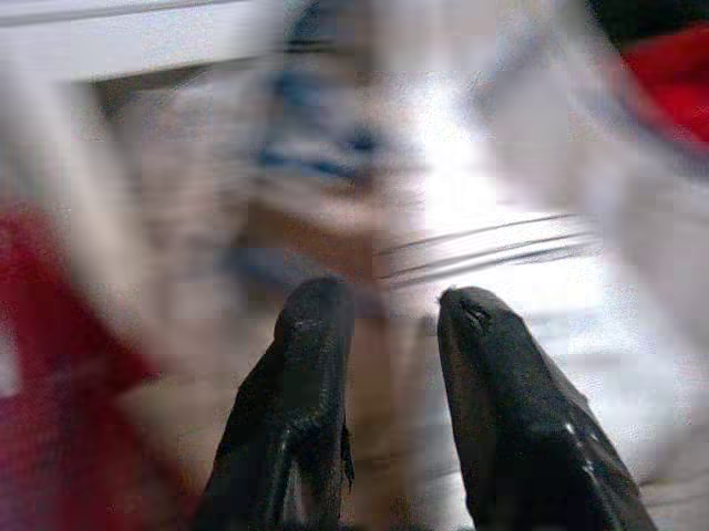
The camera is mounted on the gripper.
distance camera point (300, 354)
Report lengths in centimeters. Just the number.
7.0
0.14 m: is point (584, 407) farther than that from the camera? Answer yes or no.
No.
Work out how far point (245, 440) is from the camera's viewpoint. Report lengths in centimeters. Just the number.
6.0
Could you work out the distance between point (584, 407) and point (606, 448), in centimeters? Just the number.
0.6
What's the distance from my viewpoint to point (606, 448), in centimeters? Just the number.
6.2
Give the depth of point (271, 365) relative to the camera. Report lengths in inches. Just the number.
2.7
